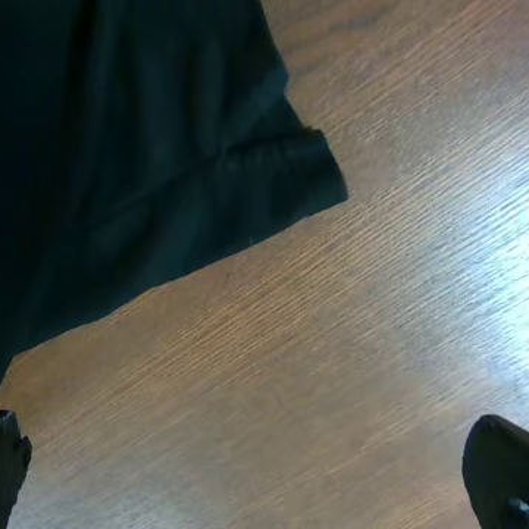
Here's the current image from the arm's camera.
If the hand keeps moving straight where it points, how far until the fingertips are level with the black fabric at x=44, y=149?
160 millimeters.

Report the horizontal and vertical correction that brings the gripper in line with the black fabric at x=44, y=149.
Left 98 millimeters, up 26 millimeters.

